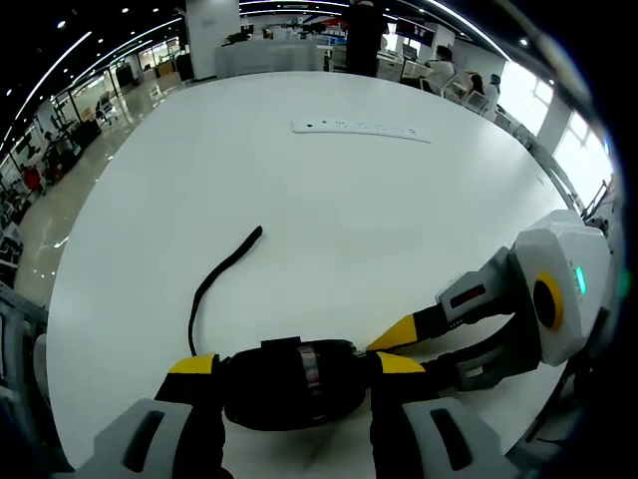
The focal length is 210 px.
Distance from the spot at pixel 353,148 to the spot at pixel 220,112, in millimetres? Close to 319 millimetres.
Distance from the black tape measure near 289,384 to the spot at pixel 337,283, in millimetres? Close to 122 millimetres.
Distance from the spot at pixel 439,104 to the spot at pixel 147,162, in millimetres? Close to 988 millimetres.
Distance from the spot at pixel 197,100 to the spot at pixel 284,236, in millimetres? Close to 575 millimetres.
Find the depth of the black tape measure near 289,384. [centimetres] I'd say 8 centimetres.
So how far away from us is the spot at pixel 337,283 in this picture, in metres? Somewhere near 0.19 metres.
